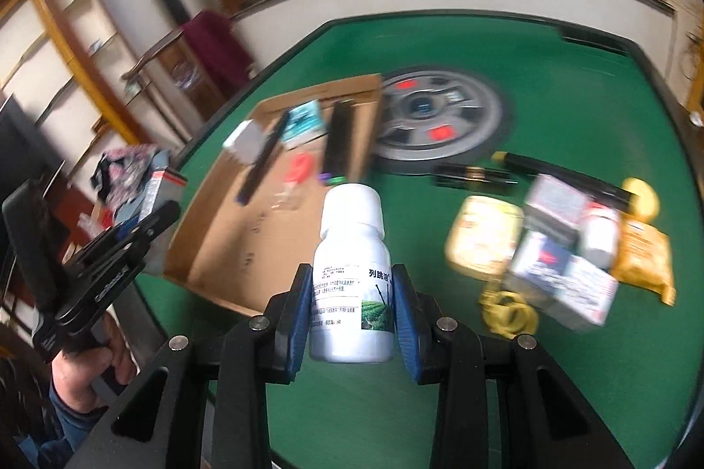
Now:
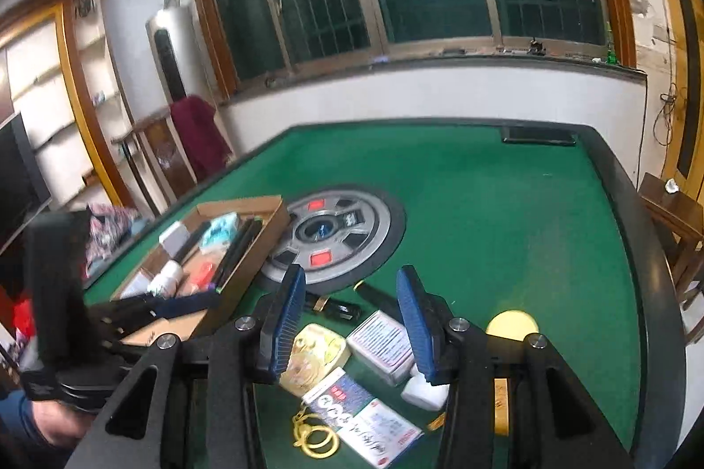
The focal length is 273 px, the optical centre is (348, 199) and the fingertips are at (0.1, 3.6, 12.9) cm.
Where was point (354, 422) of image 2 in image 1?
[567, 282]
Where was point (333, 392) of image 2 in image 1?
[542, 257]
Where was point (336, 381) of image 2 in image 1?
[542, 245]
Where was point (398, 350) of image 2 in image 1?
[577, 208]
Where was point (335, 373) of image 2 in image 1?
[535, 238]
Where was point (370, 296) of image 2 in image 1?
[521, 163]
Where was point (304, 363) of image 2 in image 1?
[488, 236]
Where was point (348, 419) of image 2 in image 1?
[562, 280]
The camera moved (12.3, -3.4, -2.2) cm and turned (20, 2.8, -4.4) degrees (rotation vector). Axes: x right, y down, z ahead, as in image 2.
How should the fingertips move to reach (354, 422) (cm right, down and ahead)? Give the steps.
Same point in image 1: (567, 282)
Lens distortion: too large to triangulate
Depth ≈ 12.5 cm
Right of the camera ≈ 0.3 cm
Down from the camera ≈ 13.6 cm
Offset = (right, down, depth) - fingertips = (0.3, 13.6, 12.5) - (0.1, 3.6, 12.9) = (0.2, 10.0, -0.4) cm
Would the fingertips close on that exact spot? no
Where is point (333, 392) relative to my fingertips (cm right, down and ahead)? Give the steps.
Same point in image 1: (542, 257)
Lens distortion: too large to triangulate
Depth ≈ 14.7 cm
Right of the camera ≈ -1.0 cm
Down from the camera ≈ 12.7 cm
Offset = (right, down, depth) - fingertips = (-1.0, 12.7, 14.7) - (0.1, 3.6, 12.9) = (-1.1, 9.1, 1.8) cm
Would the fingertips close on that exact spot? no
